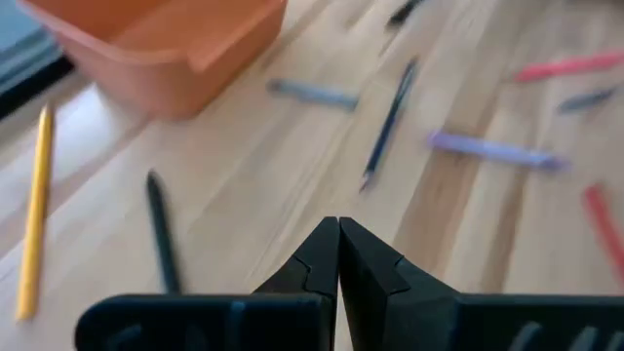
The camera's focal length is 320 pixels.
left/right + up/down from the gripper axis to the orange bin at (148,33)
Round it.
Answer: 18 cm to the left, then 8 cm up
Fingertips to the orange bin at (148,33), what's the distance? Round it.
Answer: about 32 cm
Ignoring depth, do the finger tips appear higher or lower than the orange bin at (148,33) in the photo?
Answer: lower
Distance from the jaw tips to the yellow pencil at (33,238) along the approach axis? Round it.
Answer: about 9 cm
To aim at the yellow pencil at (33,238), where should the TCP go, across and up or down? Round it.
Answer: 20 cm to the left, then 5 cm down
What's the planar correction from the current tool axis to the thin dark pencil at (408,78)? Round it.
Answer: 9 cm to the right, then 4 cm up
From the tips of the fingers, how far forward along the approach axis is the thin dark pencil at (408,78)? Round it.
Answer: about 25 cm
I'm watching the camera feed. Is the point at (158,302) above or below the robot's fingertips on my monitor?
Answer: below
